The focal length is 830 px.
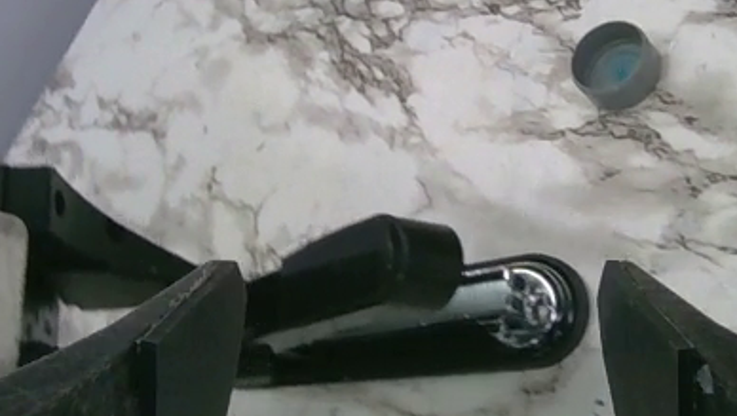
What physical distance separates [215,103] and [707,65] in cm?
29.2

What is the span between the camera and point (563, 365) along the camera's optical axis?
0.293 meters

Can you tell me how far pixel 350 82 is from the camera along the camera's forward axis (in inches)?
16.69

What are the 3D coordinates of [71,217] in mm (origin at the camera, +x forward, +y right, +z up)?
(262, -90, -3)

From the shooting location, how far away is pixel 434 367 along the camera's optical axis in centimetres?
31.2

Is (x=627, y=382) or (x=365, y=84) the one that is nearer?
(x=627, y=382)

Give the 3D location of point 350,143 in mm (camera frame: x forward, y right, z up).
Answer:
(407, -8, 32)

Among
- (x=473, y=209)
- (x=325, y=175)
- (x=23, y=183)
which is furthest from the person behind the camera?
(x=325, y=175)

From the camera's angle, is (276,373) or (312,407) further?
(312,407)

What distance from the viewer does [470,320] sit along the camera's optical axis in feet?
0.987

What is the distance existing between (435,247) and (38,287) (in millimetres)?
134

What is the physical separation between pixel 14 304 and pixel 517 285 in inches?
6.67

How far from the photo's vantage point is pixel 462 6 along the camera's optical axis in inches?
15.49

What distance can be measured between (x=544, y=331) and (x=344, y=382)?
90 mm

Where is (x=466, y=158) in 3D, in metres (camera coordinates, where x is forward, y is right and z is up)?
(0.357, 0.043, 0.022)

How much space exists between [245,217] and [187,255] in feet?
0.143

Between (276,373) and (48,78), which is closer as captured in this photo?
(276,373)

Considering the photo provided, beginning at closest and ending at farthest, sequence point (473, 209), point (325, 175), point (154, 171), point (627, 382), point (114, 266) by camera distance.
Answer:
point (627, 382) → point (114, 266) → point (473, 209) → point (325, 175) → point (154, 171)

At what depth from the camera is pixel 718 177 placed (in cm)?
28.1

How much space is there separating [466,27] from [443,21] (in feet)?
0.053

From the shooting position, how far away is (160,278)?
0.980 ft

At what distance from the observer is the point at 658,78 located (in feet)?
1.017

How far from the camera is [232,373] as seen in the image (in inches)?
5.73
